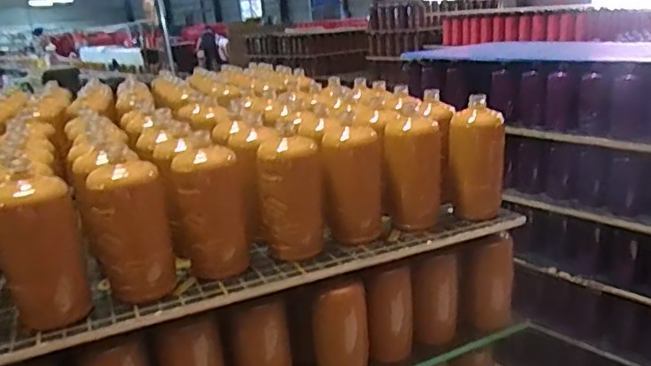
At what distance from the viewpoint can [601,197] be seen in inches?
60.88

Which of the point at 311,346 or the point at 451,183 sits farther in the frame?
the point at 451,183

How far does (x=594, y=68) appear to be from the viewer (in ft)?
4.957

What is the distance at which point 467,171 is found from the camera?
0.885 metres

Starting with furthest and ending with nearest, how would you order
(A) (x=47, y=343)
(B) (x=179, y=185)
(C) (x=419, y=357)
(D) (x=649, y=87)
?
(D) (x=649, y=87), (C) (x=419, y=357), (B) (x=179, y=185), (A) (x=47, y=343)

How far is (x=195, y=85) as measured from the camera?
152.3 cm

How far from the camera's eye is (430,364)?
90.7cm

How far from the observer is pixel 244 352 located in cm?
80.2

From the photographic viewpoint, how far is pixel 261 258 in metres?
0.810

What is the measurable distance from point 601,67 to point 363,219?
1.021 meters

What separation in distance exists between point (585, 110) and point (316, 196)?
104.8 centimetres

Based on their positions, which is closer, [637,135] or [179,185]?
[179,185]

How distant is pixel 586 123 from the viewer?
60.66 inches

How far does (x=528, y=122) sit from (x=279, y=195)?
3.712 ft

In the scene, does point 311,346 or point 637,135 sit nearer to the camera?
point 311,346

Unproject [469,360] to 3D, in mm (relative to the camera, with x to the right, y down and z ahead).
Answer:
(263, 324, 1005)

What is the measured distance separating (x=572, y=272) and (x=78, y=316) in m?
1.400

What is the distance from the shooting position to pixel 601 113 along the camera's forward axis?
150.8 centimetres

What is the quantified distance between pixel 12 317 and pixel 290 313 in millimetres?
345

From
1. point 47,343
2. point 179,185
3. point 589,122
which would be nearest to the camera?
point 47,343

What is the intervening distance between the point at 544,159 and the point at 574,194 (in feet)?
0.457

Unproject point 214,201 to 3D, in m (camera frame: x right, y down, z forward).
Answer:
(-0.144, 0.025, 0.753)

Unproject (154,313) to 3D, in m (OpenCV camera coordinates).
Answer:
(-0.204, 0.157, 0.690)
